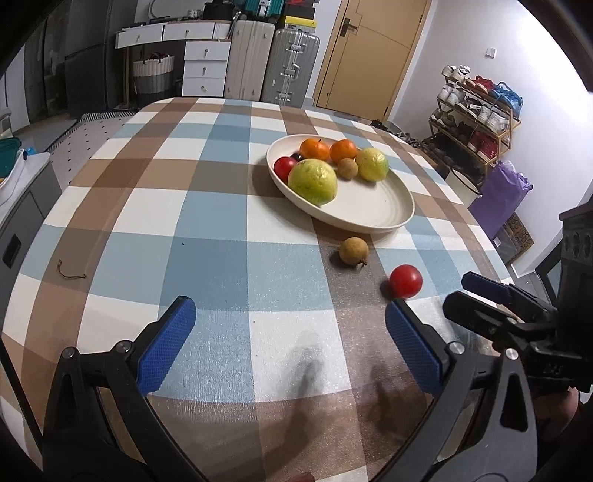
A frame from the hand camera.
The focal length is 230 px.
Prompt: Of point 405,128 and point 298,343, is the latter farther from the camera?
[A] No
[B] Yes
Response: A

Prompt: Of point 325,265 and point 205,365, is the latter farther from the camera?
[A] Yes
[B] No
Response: B

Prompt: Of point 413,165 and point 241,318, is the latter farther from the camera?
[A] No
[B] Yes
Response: A

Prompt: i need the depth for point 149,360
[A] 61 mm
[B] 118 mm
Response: A

